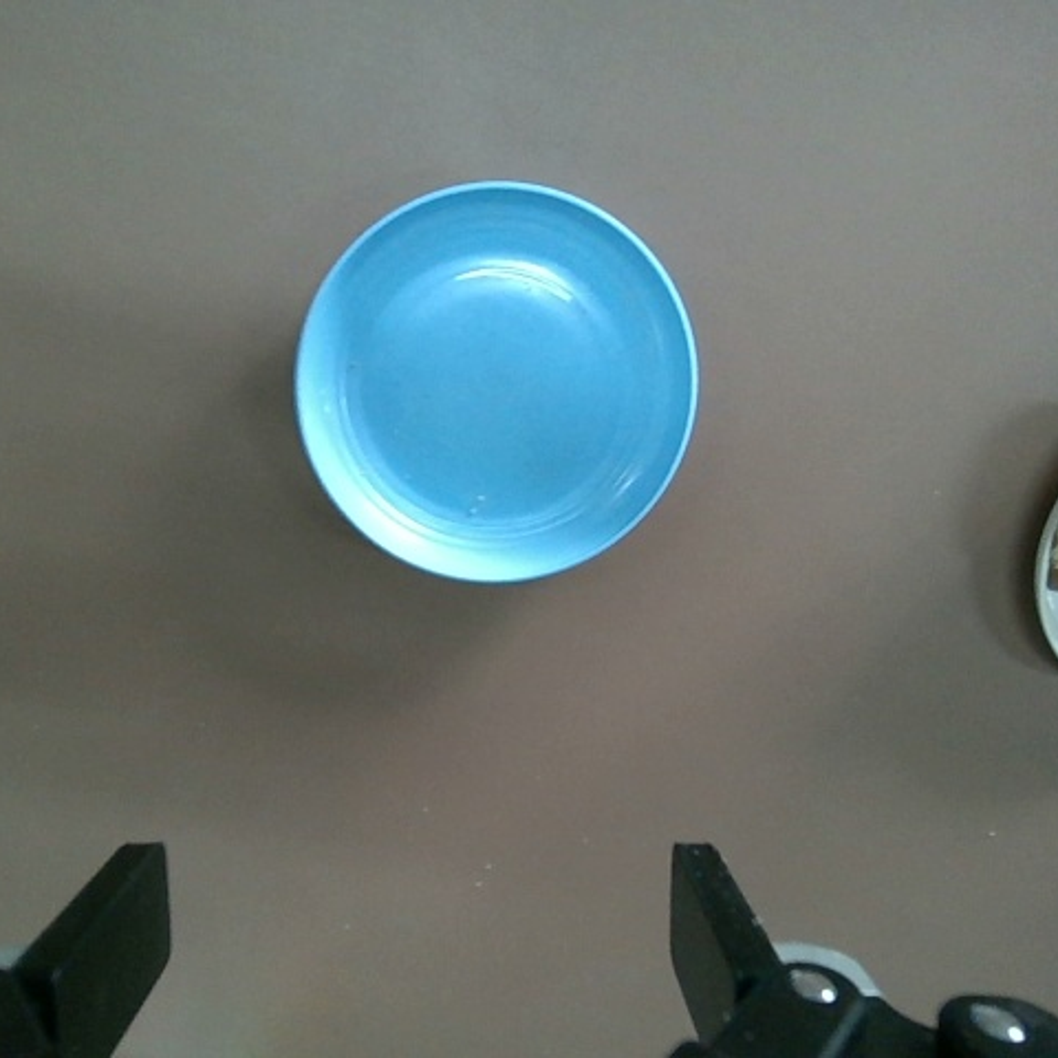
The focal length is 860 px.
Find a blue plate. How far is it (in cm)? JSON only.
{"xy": [497, 382], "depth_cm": 44.0}
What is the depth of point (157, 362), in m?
0.43
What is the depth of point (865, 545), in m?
0.49
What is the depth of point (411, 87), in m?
0.40
